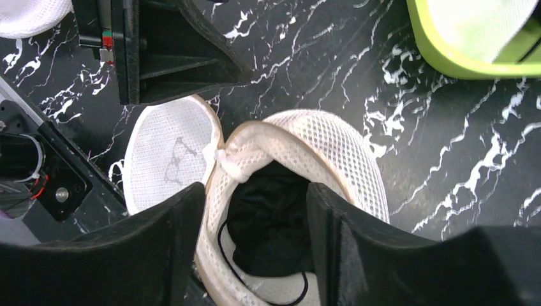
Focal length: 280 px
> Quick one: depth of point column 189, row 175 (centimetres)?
32.0
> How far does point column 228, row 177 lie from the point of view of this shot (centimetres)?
23.4
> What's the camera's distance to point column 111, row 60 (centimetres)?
15.9
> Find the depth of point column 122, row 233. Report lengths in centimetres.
7.7
